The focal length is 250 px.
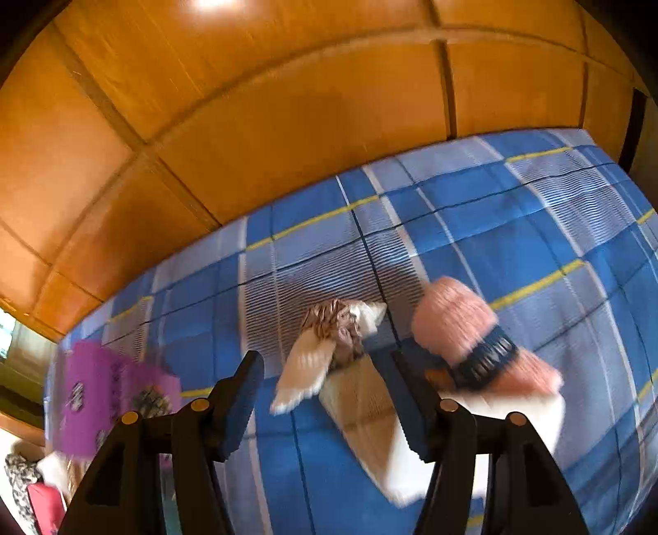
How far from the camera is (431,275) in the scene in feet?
0.671

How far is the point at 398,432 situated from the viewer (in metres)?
0.144

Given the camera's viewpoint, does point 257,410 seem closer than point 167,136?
Yes

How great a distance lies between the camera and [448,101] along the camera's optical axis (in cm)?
23.8

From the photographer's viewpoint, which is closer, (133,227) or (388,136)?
(388,136)

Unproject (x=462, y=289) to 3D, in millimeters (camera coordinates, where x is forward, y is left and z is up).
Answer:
(154, -94, -2)

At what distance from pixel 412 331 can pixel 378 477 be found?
0.370ft

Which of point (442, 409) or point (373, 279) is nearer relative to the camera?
point (442, 409)

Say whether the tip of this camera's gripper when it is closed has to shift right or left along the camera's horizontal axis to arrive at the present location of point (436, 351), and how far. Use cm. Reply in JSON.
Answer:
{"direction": "right", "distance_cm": 7.7}

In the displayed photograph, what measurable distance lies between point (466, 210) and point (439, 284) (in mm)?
115

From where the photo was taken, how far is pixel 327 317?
177 mm

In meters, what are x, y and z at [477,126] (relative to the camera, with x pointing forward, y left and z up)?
(0.266, -0.225, 0.235)

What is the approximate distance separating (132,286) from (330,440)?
439 millimetres

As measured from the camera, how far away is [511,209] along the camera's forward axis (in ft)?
0.664

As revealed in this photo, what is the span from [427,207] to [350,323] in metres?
0.153

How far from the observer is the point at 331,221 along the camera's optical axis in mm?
272

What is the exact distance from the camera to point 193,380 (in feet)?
0.768

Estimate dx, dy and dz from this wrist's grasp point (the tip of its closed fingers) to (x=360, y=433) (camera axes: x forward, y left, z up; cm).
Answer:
(2.3, -2.4, -6.4)

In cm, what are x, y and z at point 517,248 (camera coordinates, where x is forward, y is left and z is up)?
(18.4, -18.0, 3.5)

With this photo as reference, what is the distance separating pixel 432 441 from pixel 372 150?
1.079ft

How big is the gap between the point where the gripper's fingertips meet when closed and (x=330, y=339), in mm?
44

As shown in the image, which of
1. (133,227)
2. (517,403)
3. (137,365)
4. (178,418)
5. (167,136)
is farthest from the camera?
(133,227)

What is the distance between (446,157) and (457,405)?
0.303 meters

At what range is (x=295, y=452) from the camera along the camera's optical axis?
0.562 feet

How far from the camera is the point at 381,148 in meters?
0.296

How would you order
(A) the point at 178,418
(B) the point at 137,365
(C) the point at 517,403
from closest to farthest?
(A) the point at 178,418
(C) the point at 517,403
(B) the point at 137,365

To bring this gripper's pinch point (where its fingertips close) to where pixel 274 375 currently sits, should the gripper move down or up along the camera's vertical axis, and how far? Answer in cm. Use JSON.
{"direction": "down", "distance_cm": 4.1}
